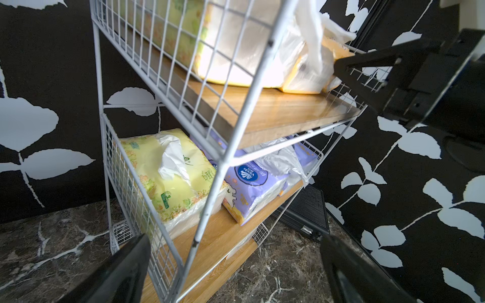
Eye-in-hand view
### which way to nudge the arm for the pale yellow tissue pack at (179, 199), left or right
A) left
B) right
A) left

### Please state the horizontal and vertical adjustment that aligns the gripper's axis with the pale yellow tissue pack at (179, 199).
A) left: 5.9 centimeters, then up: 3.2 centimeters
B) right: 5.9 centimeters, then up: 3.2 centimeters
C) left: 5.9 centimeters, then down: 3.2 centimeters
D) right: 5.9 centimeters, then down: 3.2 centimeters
C) left: 5.9 centimeters, then down: 3.2 centimeters

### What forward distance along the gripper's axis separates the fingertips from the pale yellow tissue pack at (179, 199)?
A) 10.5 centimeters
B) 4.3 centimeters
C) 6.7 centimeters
C) 6.7 centimeters

